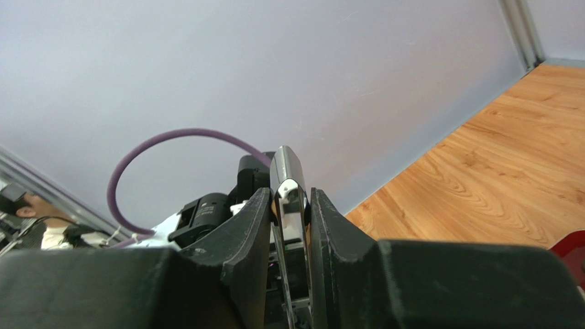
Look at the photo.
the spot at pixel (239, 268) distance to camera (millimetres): 67
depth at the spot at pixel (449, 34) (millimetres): 638
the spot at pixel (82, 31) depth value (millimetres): 535
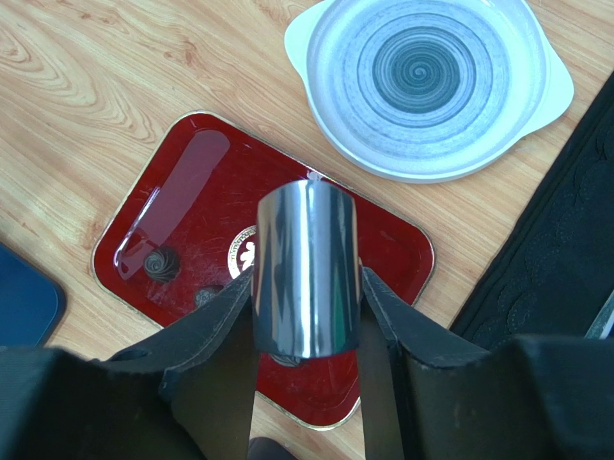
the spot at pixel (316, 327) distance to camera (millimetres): 106
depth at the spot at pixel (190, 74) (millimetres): 367
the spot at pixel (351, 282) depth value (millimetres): 115
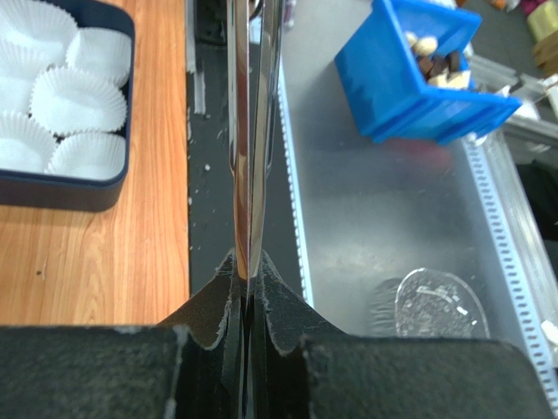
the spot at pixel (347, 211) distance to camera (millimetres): 463
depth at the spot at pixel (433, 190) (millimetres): 562
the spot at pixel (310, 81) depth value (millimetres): 517
